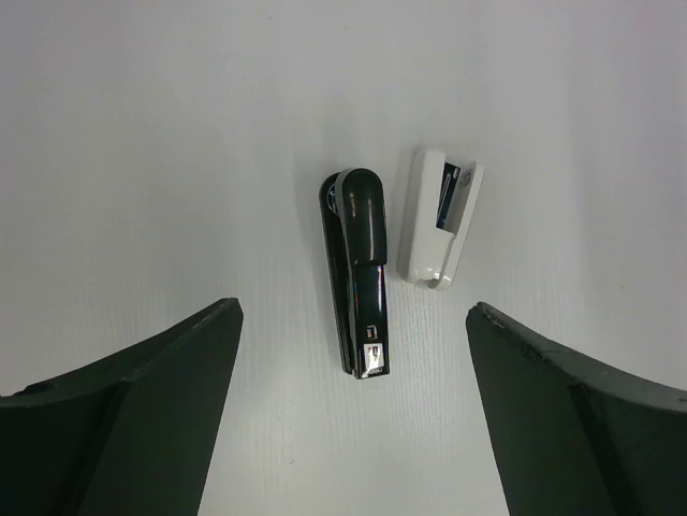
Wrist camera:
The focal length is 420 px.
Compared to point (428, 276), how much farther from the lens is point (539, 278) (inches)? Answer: 1.9 inches
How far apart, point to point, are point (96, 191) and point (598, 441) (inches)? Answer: 12.4 inches
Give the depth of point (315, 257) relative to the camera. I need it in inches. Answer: 12.6 inches
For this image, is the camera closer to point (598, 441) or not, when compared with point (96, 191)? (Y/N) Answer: Y
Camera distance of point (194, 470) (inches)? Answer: 4.4 inches
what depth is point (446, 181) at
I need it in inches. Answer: 12.6 inches
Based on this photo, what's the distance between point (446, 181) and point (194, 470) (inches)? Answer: 10.5 inches
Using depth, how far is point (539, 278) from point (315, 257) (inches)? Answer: 7.7 inches
